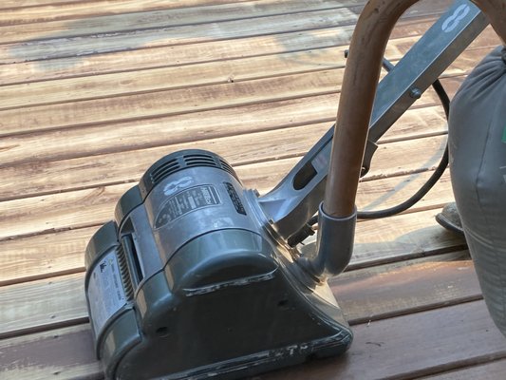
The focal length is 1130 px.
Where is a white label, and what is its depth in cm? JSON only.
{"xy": [105, 291], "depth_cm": 177.8}
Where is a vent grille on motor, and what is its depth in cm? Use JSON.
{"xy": [181, 164], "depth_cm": 179.2}
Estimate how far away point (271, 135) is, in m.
2.387
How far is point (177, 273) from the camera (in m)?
1.647
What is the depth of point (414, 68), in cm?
167.9
